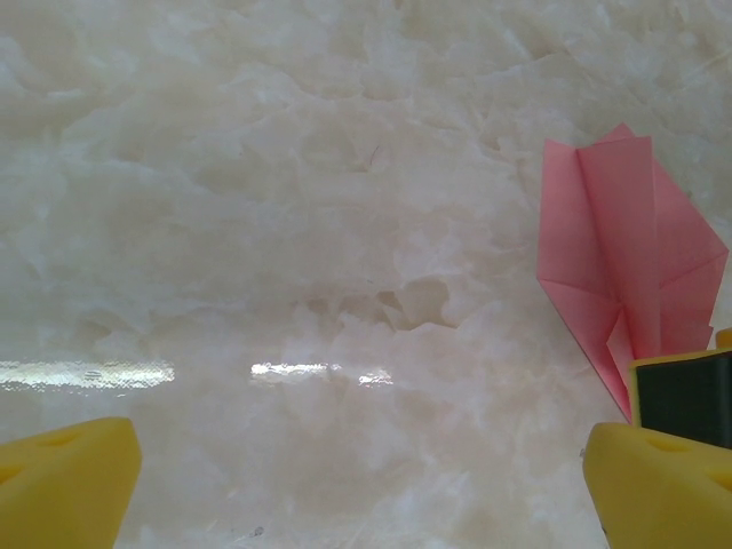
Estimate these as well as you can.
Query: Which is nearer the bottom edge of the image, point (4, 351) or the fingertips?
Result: the fingertips
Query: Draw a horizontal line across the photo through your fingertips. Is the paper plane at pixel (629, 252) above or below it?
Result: above
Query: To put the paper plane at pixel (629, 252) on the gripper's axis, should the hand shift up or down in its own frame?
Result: down
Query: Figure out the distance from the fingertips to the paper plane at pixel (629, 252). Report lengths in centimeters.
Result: 23.6
